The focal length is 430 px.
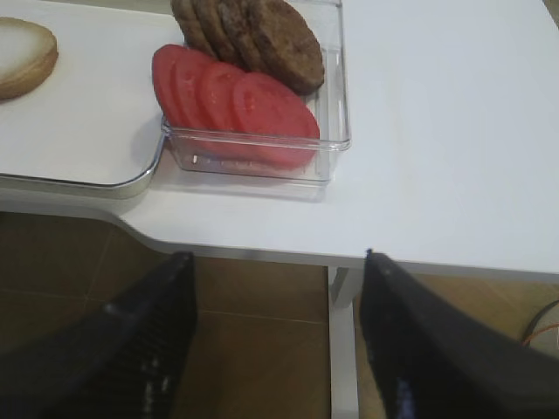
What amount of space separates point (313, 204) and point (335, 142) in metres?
0.05

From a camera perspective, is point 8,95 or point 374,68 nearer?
point 8,95

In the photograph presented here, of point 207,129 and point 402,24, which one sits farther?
point 402,24

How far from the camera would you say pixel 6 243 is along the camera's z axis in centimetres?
114.6

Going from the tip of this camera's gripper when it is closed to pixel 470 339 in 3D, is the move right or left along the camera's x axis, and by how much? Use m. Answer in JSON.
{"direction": "right", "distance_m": 0.033}

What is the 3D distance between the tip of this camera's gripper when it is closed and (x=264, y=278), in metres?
1.01

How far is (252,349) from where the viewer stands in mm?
1010

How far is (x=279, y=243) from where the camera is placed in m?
0.30

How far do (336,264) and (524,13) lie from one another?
0.41m

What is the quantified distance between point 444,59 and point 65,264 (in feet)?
3.41

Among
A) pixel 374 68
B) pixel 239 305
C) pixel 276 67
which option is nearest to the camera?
pixel 276 67

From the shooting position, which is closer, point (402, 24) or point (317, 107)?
point (317, 107)

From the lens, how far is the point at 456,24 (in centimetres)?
48.0

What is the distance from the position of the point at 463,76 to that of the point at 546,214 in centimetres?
16.3

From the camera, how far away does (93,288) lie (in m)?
1.08

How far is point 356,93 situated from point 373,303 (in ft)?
1.05

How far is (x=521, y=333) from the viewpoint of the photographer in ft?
3.50

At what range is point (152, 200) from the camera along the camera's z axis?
31.5 centimetres

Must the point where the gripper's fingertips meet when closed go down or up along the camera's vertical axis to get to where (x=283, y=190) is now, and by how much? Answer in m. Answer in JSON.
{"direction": "up", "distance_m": 0.030}

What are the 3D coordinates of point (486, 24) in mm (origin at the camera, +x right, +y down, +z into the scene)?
(230, -195, 485)

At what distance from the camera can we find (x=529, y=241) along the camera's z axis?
32.6cm

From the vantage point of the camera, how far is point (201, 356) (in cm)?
99.5

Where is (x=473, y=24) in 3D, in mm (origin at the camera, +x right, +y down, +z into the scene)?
(215, -192, 482)

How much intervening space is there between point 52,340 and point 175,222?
23.8 cm

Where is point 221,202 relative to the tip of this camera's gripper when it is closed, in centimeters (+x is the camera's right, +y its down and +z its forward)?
(-4.5, -2.0, 19.6)

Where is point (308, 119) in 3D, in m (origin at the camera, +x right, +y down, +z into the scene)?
(0.021, -0.062, 0.342)

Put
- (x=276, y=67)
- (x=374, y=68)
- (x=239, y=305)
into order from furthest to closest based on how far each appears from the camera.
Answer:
1. (x=239, y=305)
2. (x=374, y=68)
3. (x=276, y=67)
